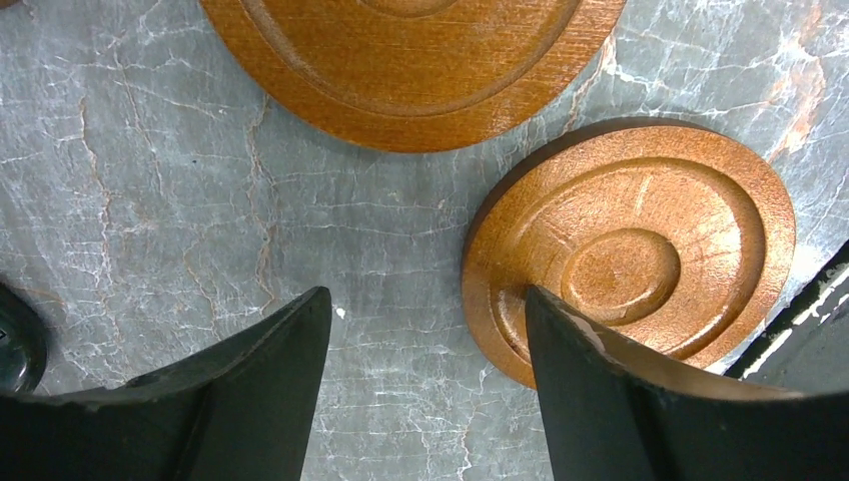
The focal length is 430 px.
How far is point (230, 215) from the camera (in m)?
0.146
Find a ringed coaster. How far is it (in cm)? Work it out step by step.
Location: (641, 251)
Opposite edges: (463, 271), (794, 233)
Size in the image = √((794 − 463)² + (271 − 233)²) = 333 px
True size ≈ 10.7 cm
Depth = focal length × true size ÷ size in the image = 430 × 10.7 ÷ 333 = 13.8 cm
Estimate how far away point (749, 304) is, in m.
0.150
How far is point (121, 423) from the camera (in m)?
0.048
